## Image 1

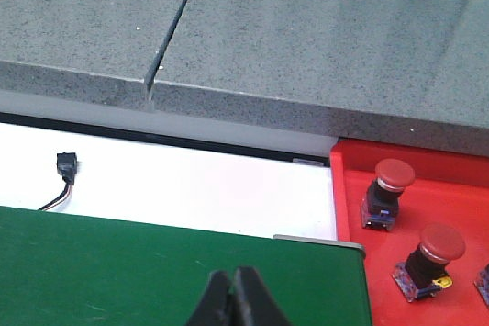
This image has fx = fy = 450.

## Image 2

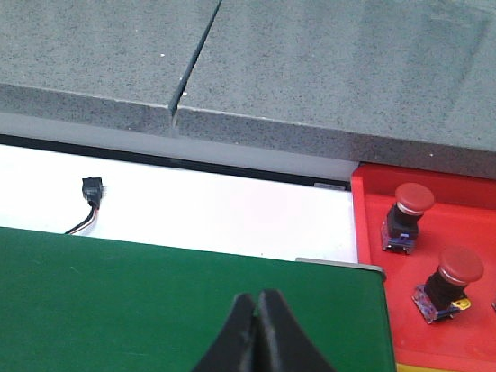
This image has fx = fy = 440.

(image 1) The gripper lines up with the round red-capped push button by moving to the right.
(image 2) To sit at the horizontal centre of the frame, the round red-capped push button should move left.
